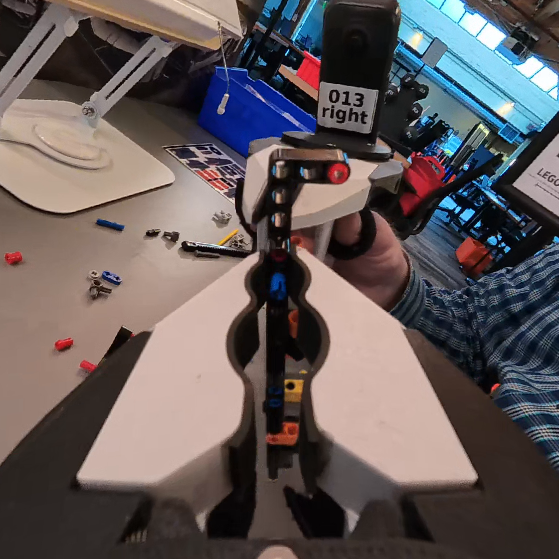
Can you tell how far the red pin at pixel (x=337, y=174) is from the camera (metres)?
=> About 0.133 metres.
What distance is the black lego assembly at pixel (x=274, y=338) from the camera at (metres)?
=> The black lego assembly at pixel (x=274, y=338) sits about 0.135 metres away.
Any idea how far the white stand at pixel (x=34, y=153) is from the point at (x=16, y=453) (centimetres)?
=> Estimated: 40.5 centimetres.
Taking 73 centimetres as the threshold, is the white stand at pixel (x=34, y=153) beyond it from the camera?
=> No.
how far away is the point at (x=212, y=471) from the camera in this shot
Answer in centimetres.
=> Close to 6.7 centimetres.
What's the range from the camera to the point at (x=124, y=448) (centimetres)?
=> Somewhere near 6.7 centimetres.
